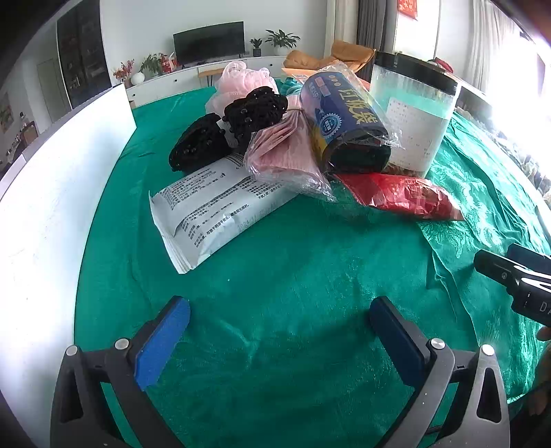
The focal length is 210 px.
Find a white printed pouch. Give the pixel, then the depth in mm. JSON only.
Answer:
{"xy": [210, 203], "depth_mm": 139}

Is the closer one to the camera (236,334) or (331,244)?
(236,334)

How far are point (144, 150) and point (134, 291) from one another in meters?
0.213

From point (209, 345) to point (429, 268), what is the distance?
0.151m

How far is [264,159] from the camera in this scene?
140 mm

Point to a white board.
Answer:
(52, 193)

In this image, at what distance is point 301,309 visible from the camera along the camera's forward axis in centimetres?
11.2

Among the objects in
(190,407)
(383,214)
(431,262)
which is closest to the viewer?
(190,407)

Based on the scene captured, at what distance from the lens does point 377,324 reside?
95mm

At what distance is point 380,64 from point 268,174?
141 millimetres

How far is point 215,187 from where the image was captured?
15.0 centimetres

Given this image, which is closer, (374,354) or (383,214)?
(374,354)

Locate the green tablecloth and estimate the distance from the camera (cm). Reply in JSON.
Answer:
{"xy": [276, 262], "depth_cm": 13.1}

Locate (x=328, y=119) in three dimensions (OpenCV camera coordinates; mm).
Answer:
(41, -90, 146)

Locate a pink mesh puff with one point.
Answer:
[241,79]

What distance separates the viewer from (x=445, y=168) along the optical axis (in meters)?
0.206

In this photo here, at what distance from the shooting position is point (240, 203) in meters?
0.138

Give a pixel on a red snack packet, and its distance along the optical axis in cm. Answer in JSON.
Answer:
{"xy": [403, 196], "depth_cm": 12.1}

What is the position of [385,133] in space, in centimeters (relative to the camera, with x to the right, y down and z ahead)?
(7.9, -7.2, 12.6)

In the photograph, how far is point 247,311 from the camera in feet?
0.367

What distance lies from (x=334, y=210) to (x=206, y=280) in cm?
10.4

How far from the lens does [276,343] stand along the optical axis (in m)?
0.101
